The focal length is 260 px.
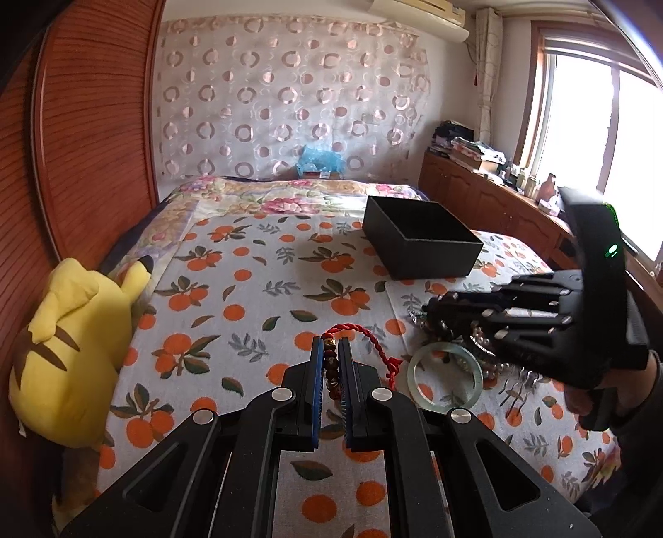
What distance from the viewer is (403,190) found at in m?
1.480

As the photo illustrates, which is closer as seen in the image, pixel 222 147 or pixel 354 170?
pixel 222 147

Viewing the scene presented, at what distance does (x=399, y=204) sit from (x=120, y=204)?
3.276ft

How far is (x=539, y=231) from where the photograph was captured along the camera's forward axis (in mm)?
1070

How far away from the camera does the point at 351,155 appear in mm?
1989

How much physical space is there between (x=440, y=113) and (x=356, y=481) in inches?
101.43

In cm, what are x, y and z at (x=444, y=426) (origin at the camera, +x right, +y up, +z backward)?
(3.5, -4.5, -6.4)

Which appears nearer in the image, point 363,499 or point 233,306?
point 363,499

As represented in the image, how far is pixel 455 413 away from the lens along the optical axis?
0.065 metres

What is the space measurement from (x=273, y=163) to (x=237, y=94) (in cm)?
67.9

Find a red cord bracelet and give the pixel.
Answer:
(365, 337)

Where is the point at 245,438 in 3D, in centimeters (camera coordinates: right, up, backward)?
(-2.3, -4.3, -5.8)

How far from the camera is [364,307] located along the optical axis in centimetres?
25.7

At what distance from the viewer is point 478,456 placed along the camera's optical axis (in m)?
0.045

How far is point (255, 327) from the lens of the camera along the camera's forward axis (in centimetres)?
22.1

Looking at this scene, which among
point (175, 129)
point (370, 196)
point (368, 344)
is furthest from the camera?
point (175, 129)

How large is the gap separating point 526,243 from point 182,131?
256.3 centimetres

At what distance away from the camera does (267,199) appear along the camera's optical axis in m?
1.194

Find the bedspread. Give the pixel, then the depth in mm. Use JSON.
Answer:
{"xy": [232, 290], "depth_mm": 254}
